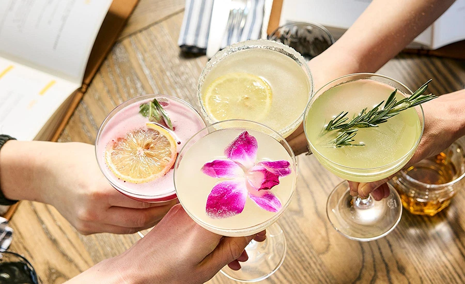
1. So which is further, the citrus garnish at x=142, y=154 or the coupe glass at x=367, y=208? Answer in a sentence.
Given the citrus garnish at x=142, y=154 and the coupe glass at x=367, y=208, the farther one from the lens is the coupe glass.
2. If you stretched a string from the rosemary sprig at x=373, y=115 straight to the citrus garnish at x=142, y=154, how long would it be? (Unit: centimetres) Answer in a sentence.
The distance of the rosemary sprig at x=373, y=115 from the citrus garnish at x=142, y=154 is about 17.9 cm.
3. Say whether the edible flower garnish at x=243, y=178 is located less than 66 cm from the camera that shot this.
yep
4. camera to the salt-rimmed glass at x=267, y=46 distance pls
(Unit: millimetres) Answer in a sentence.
Relative to the camera, the salt-rimmed glass at x=267, y=46 sits at a depth of 590 mm.
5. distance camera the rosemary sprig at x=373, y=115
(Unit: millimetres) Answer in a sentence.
The rosemary sprig at x=373, y=115 is at a depth of 517 mm.
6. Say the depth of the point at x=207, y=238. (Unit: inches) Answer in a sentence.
From where the picture was taken, the point at x=207, y=238 is about 20.2 in away.
